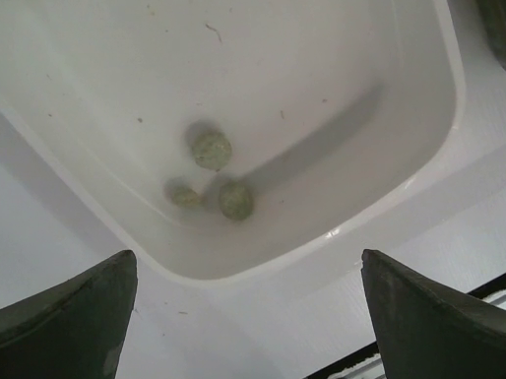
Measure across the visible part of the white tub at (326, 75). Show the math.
Actual size ≈ 30.0 cm
Edges: (18, 129), (449, 129)
Size in pixels = 449 − 18 = 431 px
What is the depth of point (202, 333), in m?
0.438
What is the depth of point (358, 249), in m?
0.410
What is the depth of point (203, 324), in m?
0.433
